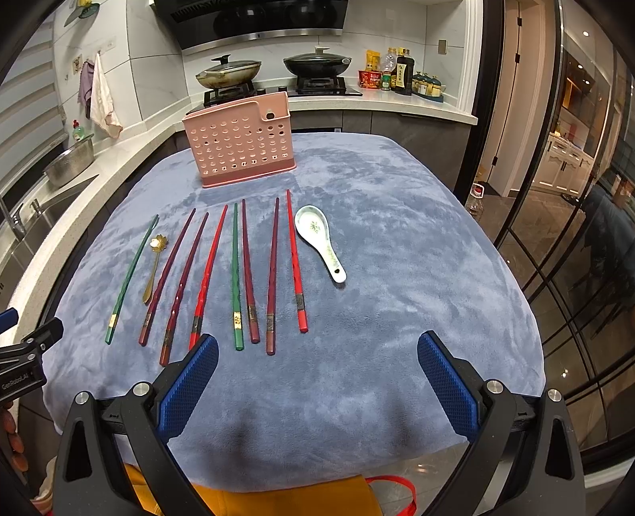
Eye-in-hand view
### Is the separation between the surface at [299, 316] and the camera under 0.1 metres? (yes/no)
no

### Please tell me the depth of the white ceramic soup spoon at [320, 242] as seen from the camera. Tell me briefly.
Around 0.293 metres.

### Depth reading at the surface at [236, 307]? Tell me briefly.
It's about 0.238 metres away.

### depth from camera for the surface at [273, 366]
Tell me briefly.
Its depth is about 0.196 metres.

### Give me the direct distance from the surface at [237, 310] to the white ceramic soup spoon at [320, 242]. Tell me briefly.
roughly 0.123 metres

### Which is closer to the camera if you compare the surface at [213, 165] and the surface at [237, 310]? Tell me briefly.
Pretty sure it's the surface at [237, 310].

